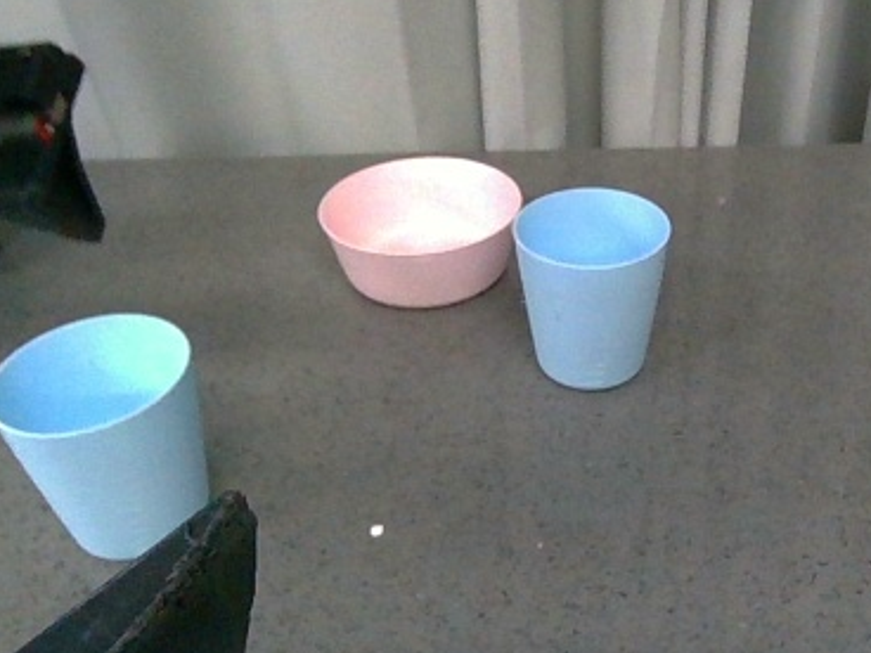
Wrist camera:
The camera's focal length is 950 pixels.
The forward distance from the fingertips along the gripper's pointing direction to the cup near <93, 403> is 25 cm.
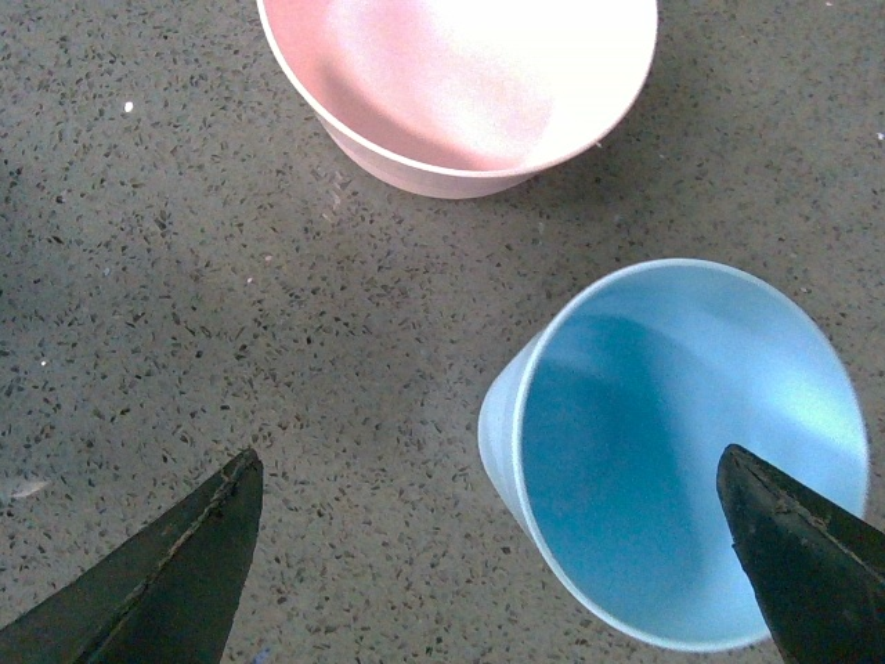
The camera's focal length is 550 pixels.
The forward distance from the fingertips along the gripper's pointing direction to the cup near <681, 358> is 5 cm.
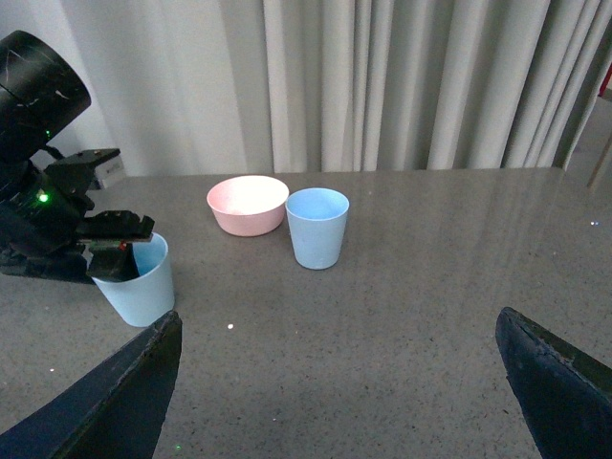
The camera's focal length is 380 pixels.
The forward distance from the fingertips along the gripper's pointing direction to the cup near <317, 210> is 37 cm.
